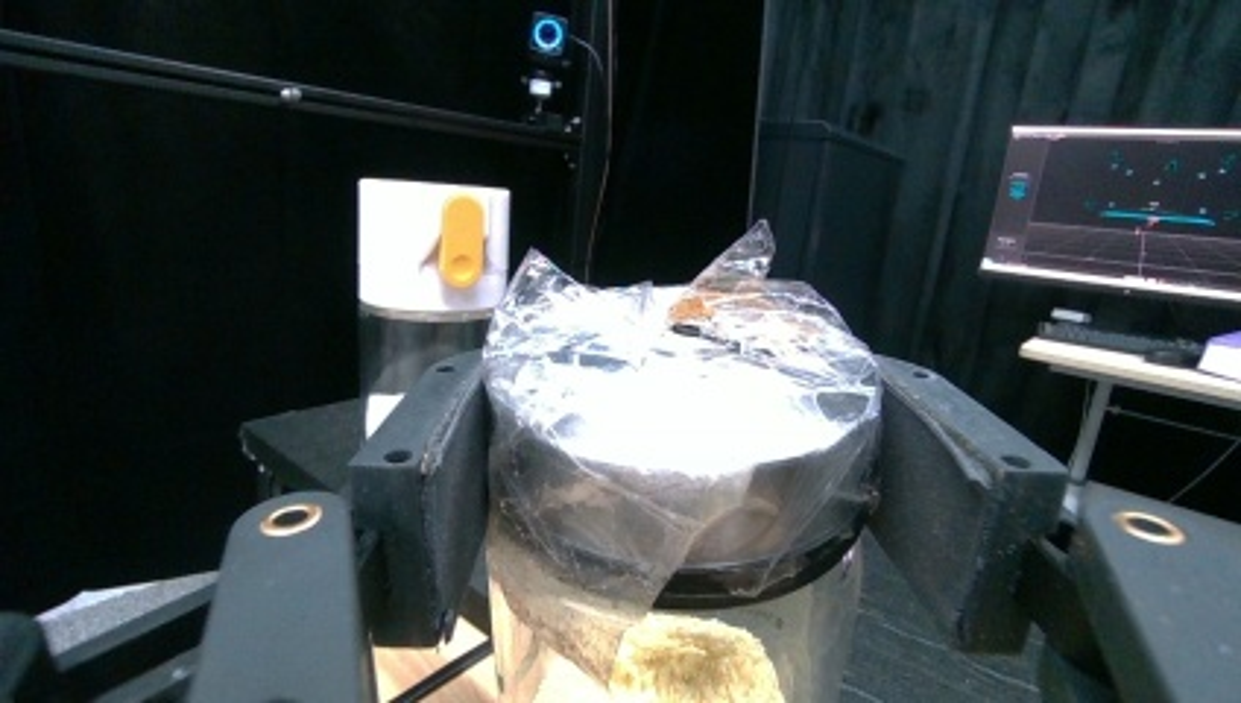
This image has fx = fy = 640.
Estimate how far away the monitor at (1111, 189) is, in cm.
141.8
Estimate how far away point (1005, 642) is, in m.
0.071
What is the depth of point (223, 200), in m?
1.042
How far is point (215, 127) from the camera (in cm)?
100.0
